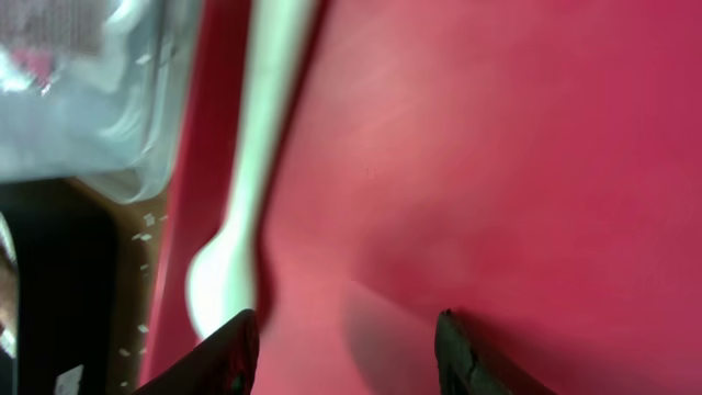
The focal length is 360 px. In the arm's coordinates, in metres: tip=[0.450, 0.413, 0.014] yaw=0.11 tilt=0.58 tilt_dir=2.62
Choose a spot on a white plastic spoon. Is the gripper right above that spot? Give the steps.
White plastic spoon: at (221, 285)
Where the gripper would land: (377, 301)
Offset right in the image ≈ -0.063 m
Offset up in the image ≈ -0.003 m
Image right, in the arm's axes = (cos(yaw), sin(yaw)) = (cos(0.11), sin(0.11)) = (0.994, 0.110)
Image up, in the arm's axes = (-sin(yaw), cos(yaw)) = (-0.110, 0.994)
Move = offset right * image right + offset up * image up = -0.063 * (0.994, 0.110) + (-0.003) * (-0.110, 0.994) = (-0.062, -0.010) m
Goal = tip + move = (0.450, 0.413) + (-0.062, -0.010) = (0.388, 0.403) m
Distance to move = sqrt((-0.062)^2 + (-0.010)^2) = 0.063 m
Lined up (within 0.02 m)? 0.063 >= 0.02, so no
